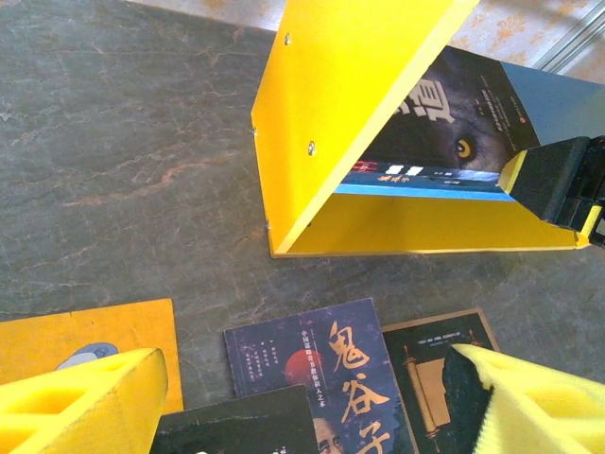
Ranking point 86,175 and the yellow book located at 86,335 by distance from the camera, which comes out farther?

point 86,175

Depth to point 81,165, please. (in centimetres)

36.9 cm

Need to know the nearer one: point 215,376 or point 75,95.

point 215,376

What's the straight distance from point 328,59 over to the yellow book located at 86,335, in centimetres?

28.1 cm

Next, the distance between point 215,376 and point 75,95. (in centimetres)

33.3 cm

